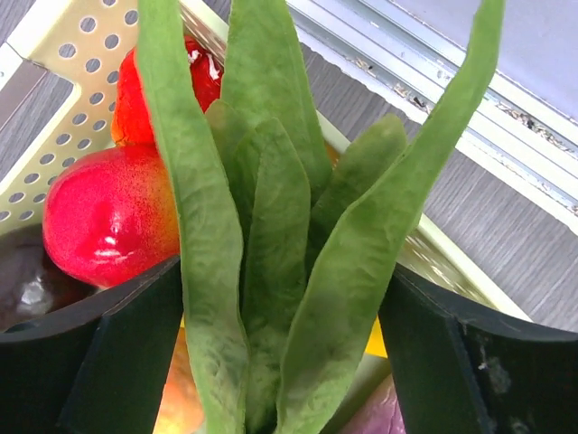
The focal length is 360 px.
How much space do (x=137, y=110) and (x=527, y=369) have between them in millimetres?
181

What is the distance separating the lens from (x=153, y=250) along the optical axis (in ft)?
0.531

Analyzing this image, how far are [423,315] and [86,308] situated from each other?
0.090 m

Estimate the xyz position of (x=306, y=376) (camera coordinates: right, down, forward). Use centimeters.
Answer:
(0.7, 5.0, 11.3)

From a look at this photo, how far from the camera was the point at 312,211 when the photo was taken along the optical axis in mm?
126

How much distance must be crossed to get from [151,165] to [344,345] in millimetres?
118

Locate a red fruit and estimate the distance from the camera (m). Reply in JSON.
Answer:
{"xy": [108, 217], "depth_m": 0.157}

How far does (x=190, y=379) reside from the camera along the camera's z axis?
0.575ft

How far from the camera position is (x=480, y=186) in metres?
0.201

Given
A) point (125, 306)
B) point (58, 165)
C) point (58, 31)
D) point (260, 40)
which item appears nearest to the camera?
point (125, 306)

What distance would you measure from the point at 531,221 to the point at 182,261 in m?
0.193

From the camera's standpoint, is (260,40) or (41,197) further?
(41,197)

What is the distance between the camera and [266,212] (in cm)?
11.1

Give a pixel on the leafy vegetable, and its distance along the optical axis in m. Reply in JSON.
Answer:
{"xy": [270, 226], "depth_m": 0.112}

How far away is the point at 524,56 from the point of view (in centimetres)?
20.3

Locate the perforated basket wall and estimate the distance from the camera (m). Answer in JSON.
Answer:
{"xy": [64, 45], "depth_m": 0.149}

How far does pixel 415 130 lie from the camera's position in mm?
202

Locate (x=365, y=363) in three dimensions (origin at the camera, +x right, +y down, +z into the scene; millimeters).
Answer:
(49, 86, 213)

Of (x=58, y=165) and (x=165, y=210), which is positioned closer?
(x=165, y=210)

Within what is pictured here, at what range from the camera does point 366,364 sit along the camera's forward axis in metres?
0.213
